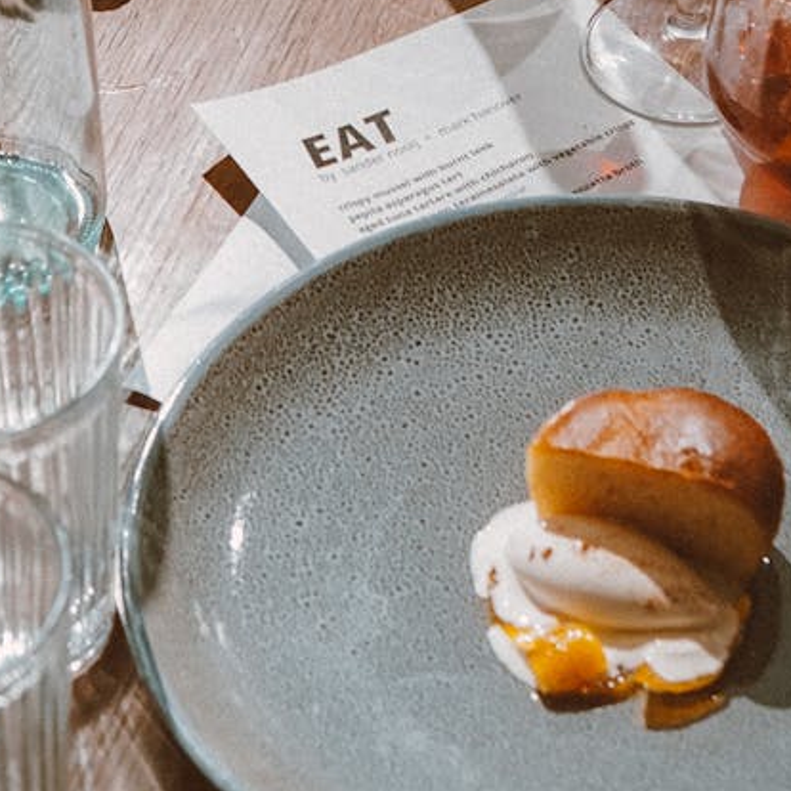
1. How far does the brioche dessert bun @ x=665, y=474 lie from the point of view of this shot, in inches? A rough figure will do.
Somewhere near 30 in.
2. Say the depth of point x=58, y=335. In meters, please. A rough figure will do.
Looks like 0.78 m.
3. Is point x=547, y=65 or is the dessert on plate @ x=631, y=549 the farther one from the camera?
Farther: point x=547, y=65
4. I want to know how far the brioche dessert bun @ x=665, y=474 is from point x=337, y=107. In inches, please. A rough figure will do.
Estimated: 8 in.
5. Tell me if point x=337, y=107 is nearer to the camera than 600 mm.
no
